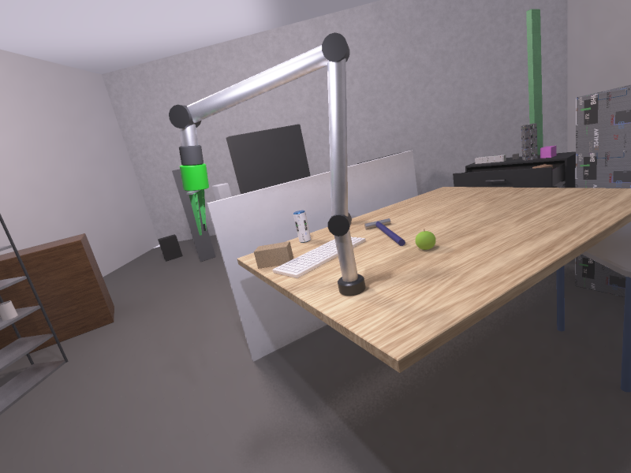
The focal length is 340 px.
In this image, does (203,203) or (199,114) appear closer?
(199,114)

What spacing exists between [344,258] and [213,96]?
50.9 centimetres

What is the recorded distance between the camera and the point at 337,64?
73.5 cm

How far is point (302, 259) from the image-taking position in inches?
46.81

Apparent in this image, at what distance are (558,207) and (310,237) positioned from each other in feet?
3.09

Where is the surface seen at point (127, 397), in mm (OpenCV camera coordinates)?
(-948, 813, 1699)

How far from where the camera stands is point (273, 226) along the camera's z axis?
5.684 ft

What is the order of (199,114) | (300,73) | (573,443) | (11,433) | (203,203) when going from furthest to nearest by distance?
(11,433)
(573,443)
(203,203)
(199,114)
(300,73)

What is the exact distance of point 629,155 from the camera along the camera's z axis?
1.49m

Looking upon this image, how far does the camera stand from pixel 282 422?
4.395ft

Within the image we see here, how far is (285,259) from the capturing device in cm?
122.2

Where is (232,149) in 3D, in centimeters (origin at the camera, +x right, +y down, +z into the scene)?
(-68.0, -71.3, 275.5)

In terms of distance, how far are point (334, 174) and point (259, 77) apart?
0.918ft

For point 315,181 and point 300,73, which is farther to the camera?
point 315,181

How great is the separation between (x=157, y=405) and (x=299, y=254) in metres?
1.04

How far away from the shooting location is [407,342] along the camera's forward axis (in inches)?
25.49

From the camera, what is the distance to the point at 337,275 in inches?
40.69

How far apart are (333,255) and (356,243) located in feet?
0.42

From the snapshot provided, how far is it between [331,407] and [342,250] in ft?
2.72

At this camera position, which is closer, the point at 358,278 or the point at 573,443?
the point at 358,278

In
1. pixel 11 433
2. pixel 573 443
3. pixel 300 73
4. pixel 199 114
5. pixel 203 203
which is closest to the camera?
pixel 300 73

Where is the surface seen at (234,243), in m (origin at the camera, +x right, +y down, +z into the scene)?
(-0.394, 0.037, 1.643)

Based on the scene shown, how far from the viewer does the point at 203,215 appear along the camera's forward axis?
95.1 centimetres
